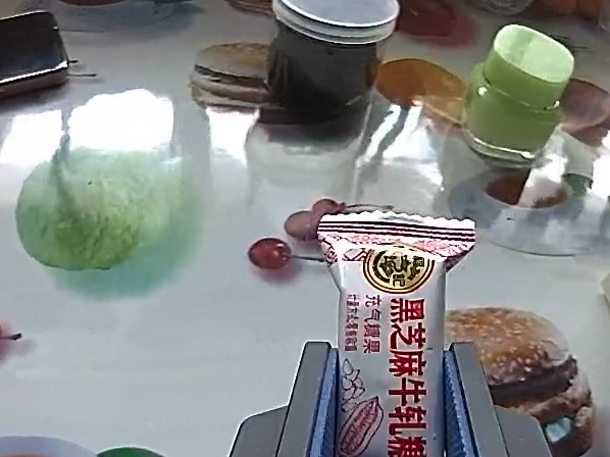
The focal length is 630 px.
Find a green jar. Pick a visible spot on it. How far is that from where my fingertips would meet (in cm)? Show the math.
Where the fingertips would meet: pixel (381, 367), depth ≈ 13.1 cm
Green jar: pixel (515, 91), depth ≈ 33.2 cm
Ahead = object depth - fingertip depth = 33.2 - 13.1 = 20.1 cm
Right of the fingertips ≈ 7.3 cm
Down from the fingertips ≈ -9.6 cm
Straight-line distance = √(ahead² + right² + down²) = √(20.1² + 7.3² + (-9.6)²) = 23.4 cm
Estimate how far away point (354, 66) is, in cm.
34.4
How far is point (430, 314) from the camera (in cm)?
12.1
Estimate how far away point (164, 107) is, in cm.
32.4
